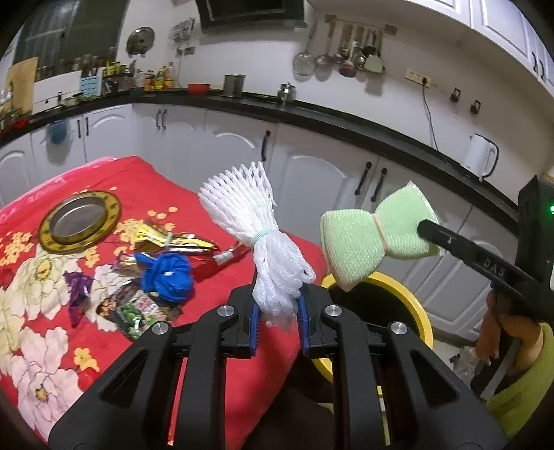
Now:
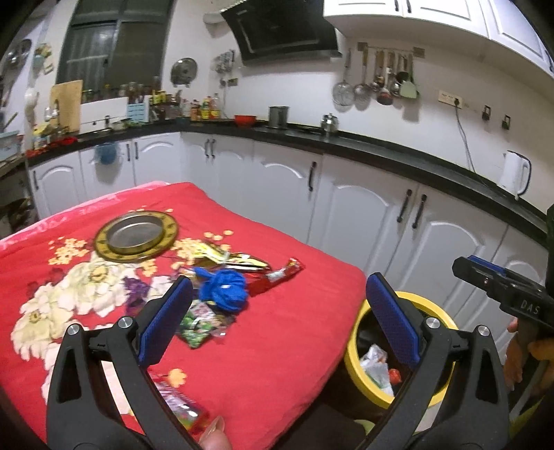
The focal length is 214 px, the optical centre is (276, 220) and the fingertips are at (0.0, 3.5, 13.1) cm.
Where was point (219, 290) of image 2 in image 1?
[162, 278]
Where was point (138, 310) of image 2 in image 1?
[81, 309]
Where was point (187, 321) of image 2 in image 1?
[131, 317]
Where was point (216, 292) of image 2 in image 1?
[159, 281]
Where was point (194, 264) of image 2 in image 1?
[135, 249]
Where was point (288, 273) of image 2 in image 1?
[237, 253]
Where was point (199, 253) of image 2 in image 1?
[140, 236]
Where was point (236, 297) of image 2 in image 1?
[180, 285]
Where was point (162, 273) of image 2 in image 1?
[104, 262]
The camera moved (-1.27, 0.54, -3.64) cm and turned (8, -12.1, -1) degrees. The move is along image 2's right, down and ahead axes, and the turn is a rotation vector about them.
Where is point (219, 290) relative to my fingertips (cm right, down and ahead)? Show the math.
In image 1: (162, 278)
Lens distortion: too large to triangulate
Depth by eye: about 26.9 cm
Right of the camera: about -7.7 cm
Down from the camera: about 9.4 cm
From the fingertips = (right, down, depth) - fingertips = (-7.7, 9.4, 26.9) - (0.0, 3.5, 13.1) = (-7.7, 5.9, 13.8) cm
Between the fingers? no
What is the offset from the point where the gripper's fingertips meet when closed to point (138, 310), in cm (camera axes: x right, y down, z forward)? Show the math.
In image 1: (81, 309)
Lens distortion: too large to triangulate
Depth by eye: about 22.1 cm
Right of the camera: about -18.4 cm
Down from the camera: about 12.0 cm
From the fingertips = (right, down, depth) - fingertips = (-18.4, 12.0, 22.1) - (0.0, 3.5, 13.1) = (-18.4, 8.5, 9.0) cm
Between the fingers? no
